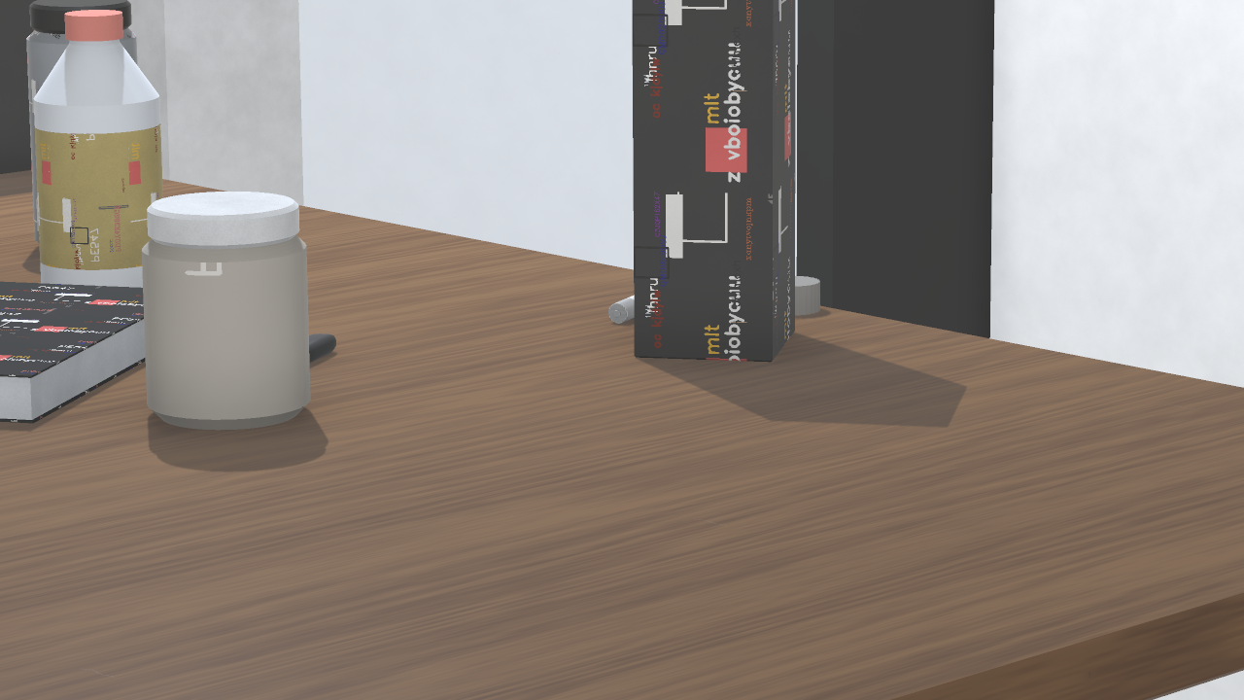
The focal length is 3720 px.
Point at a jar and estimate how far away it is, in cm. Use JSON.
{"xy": [225, 310], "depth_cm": 162.1}
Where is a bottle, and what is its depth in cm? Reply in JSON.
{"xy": [95, 157], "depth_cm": 192.1}
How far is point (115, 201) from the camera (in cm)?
192.8
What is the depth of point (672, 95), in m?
1.752
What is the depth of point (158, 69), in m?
4.056
